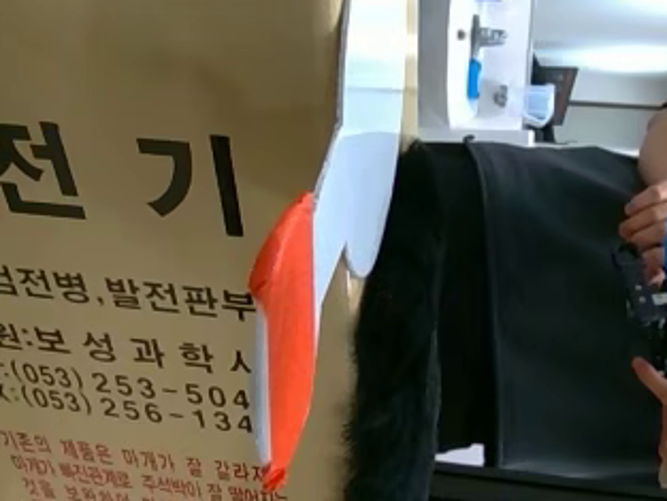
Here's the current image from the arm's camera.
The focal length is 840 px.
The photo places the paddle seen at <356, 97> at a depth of 12.6cm.
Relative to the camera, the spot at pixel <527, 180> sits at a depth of 93.1cm.
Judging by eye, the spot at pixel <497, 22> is 250.6cm from the camera.
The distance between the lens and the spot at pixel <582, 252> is 89.8cm.
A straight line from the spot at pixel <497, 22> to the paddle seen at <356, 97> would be 252.6cm long.
